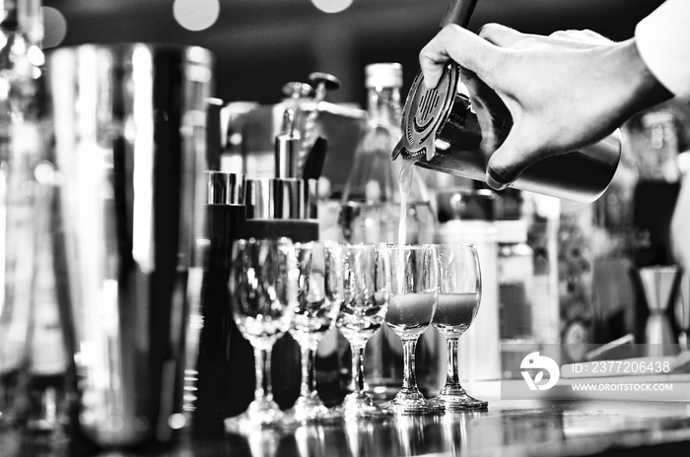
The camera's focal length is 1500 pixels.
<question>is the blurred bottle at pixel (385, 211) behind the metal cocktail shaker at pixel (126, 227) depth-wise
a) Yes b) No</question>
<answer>a</answer>
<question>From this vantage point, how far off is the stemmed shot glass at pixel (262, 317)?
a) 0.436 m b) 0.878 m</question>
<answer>b</answer>
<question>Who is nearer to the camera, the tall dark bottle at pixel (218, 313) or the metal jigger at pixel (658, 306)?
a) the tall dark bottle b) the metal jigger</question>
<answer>a</answer>
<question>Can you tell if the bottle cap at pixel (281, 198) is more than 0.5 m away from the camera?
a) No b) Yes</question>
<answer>b</answer>
